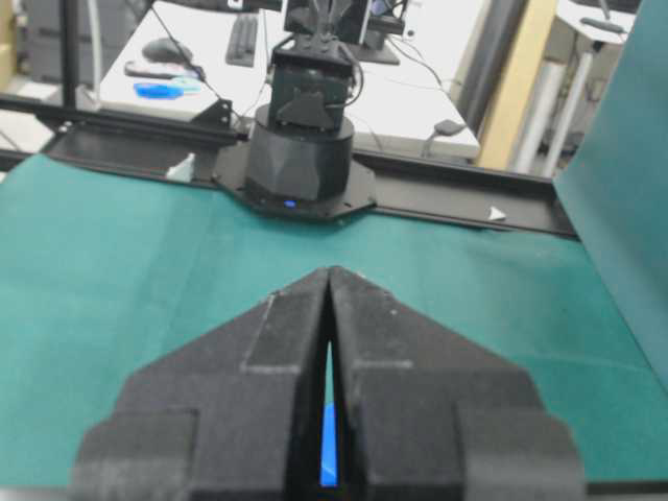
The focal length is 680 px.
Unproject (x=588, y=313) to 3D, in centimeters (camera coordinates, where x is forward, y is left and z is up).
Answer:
(70.6, -26.9, -5.5)

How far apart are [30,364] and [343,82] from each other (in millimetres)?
397

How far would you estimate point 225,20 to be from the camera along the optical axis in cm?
159.8

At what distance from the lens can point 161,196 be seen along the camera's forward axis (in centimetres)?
78.4

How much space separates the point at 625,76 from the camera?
2.403ft

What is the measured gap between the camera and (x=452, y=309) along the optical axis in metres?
0.673

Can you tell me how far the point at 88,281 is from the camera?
620 millimetres

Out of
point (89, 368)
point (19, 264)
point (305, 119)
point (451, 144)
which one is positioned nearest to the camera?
point (89, 368)

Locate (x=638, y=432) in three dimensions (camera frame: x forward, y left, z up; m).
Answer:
(0.558, -0.254, -0.142)

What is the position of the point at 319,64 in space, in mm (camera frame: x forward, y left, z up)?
(681, 10, 197)

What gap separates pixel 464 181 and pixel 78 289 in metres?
0.564

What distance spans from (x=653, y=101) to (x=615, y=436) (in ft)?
1.100

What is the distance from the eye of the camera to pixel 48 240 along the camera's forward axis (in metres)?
0.666

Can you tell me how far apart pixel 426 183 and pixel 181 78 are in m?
0.498

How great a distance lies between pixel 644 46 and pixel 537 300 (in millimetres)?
281

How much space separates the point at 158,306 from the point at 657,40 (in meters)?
0.545

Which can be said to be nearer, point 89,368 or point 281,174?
point 89,368

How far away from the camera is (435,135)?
1.141 m

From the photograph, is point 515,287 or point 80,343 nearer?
point 80,343

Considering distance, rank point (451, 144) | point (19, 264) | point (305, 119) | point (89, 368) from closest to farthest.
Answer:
point (89, 368) < point (19, 264) < point (305, 119) < point (451, 144)

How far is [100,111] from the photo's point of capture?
952 millimetres

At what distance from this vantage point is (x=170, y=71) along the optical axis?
46.86 inches

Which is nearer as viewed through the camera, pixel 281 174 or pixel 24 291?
pixel 24 291
